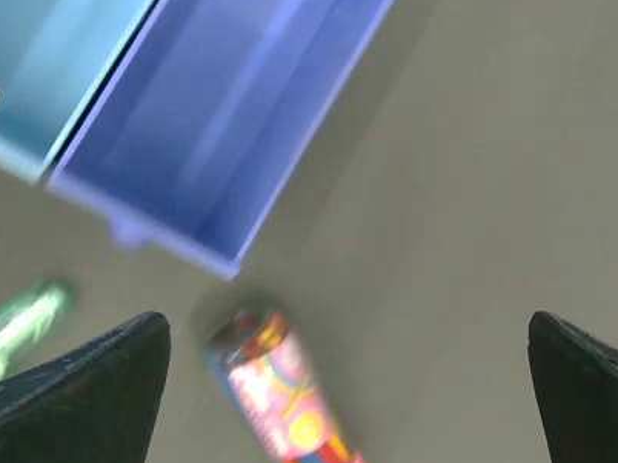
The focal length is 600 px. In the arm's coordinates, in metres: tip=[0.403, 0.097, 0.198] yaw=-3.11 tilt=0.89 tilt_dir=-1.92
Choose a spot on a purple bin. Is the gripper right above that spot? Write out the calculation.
Purple bin: at (242, 69)
Spot straight below the gripper: (206, 261)
Error right in the image ≈ 0.016 m
Error up in the image ≈ 0.095 m
Image right, in the arm's axes = (cos(yaw), sin(yaw)) = (cos(-3.11), sin(-3.11)) = (-1.000, -0.032)
Image up, in the arm's axes = (-sin(yaw), cos(yaw)) = (0.032, -1.000)
Move = error right × image right + error up × image up = 0.016 × (-1.000, -0.032) + 0.095 × (0.032, -1.000) = (-0.013, -0.096) m
Target = tip + move = (0.403, 0.097) + (-0.013, -0.096) = (0.390, 0.001) m
Length of the move = √((-0.013)² + (-0.096)²) = 0.097 m
Lined up (within 0.02 m)? 0.097 ≥ 0.02, so no
